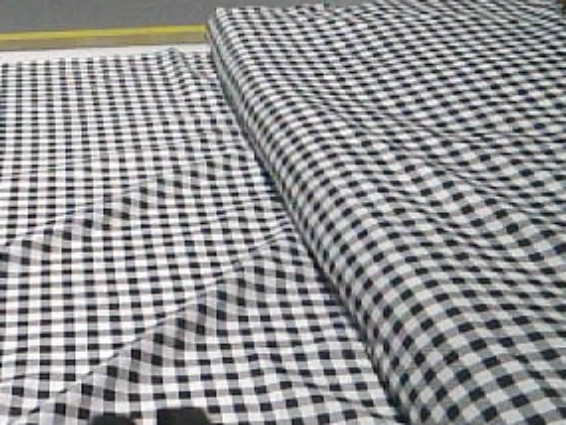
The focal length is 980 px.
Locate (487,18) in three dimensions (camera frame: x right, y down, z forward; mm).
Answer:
(262, -252, 1341)

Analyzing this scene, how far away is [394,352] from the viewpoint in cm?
78.7

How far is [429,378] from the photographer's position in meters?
0.740

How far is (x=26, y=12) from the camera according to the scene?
322.7 cm

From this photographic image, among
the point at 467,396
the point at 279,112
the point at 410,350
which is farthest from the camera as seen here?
the point at 279,112

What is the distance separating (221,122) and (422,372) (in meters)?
0.590

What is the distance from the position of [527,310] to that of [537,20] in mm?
659

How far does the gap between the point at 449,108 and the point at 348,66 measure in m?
0.168

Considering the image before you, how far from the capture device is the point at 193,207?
1057mm

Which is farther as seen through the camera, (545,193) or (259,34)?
(259,34)

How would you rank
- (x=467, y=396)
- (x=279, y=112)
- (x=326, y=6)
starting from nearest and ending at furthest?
(x=467, y=396) < (x=279, y=112) < (x=326, y=6)

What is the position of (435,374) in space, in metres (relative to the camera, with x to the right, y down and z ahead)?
(0.109, 0.118, 0.735)

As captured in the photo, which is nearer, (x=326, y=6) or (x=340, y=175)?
(x=340, y=175)

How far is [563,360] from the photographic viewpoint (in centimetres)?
71.5

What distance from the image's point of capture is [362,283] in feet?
2.795

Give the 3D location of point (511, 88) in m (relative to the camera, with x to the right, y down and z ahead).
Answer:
(0.252, -0.139, 1.156)

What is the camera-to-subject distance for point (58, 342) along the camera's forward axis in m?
0.838

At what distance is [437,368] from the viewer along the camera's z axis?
0.736 m

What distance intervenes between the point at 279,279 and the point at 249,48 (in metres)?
0.458

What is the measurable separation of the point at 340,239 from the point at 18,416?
33.3 cm

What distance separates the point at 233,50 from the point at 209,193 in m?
0.292

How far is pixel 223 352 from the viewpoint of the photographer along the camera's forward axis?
33.07 inches

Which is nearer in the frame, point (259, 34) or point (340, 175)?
point (340, 175)
